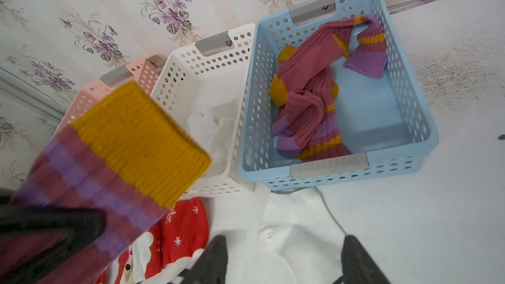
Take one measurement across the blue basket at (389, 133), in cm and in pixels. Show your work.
Physical size: about 21.3 cm
Edge pixels: (246, 97), (414, 73)
Size in the image = sqrt((414 - 246)^2 + (97 - 73)^2) = 170 px
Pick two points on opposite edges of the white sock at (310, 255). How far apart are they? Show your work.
Physical size: about 7.5 cm
Edge pixels: (290, 269), (344, 235)
Size in the image = sqrt((344 - 290)^2 + (269 - 235)^2) = 64 px
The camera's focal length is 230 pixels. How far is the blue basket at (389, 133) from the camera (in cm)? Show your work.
Distance = focal length * physical size / size in the image = 230 * 21.3 / 170 = 28.8 cm
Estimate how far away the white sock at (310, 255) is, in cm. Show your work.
Distance = focal length * physical size / size in the image = 230 * 7.5 / 64 = 27.0 cm
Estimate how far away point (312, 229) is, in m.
0.285
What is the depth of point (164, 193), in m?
0.145
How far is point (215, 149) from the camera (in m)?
0.366
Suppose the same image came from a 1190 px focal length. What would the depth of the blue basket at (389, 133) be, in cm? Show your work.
Distance = focal length * physical size / size in the image = 1190 * 21.3 / 170 = 149.1 cm
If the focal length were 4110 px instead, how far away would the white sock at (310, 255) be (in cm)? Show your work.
Distance = focal length * physical size / size in the image = 4110 * 7.5 / 64 = 481.6 cm
